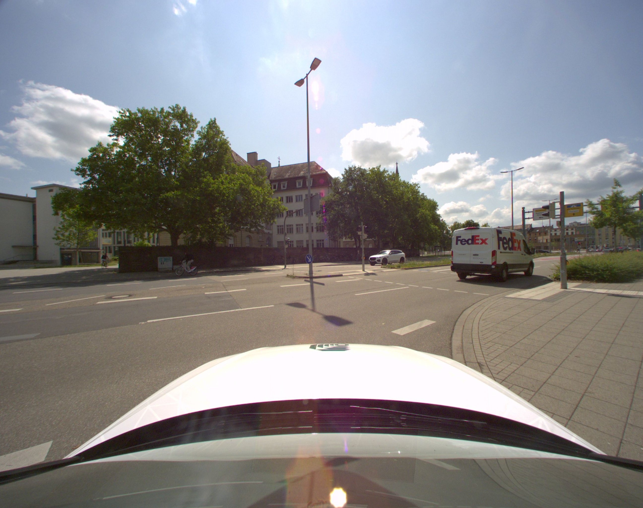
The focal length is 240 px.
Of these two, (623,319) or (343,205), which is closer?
(623,319)

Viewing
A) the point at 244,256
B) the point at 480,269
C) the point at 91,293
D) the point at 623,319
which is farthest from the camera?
the point at 244,256

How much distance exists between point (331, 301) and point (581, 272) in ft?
37.7

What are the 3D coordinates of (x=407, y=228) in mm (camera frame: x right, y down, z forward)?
(17006, -5024, 50157)

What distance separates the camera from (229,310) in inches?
248

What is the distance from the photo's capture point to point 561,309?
18.6 ft

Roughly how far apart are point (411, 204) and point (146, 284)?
43.3 metres

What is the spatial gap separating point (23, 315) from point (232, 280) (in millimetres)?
7100

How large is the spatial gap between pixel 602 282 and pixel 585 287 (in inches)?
86.5

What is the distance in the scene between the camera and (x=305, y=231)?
168 feet

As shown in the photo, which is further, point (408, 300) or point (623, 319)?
point (408, 300)

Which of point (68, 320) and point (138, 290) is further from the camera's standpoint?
point (138, 290)

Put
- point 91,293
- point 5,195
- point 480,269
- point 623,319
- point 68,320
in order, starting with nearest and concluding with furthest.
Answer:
point 623,319 → point 68,320 → point 91,293 → point 480,269 → point 5,195

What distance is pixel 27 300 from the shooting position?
25.8ft

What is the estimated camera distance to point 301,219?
2026 inches

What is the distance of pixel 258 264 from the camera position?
97.2ft

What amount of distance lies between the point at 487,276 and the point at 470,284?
5.28 ft

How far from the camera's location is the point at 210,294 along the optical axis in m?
8.59

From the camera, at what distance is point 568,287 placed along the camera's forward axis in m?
9.07

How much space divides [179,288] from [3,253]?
5222 cm

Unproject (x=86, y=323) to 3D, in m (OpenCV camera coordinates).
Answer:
(-5.17, 1.51, 5.19)

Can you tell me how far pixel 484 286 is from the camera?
9748mm

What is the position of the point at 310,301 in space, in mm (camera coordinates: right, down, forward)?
(-480, 1489, 7348)
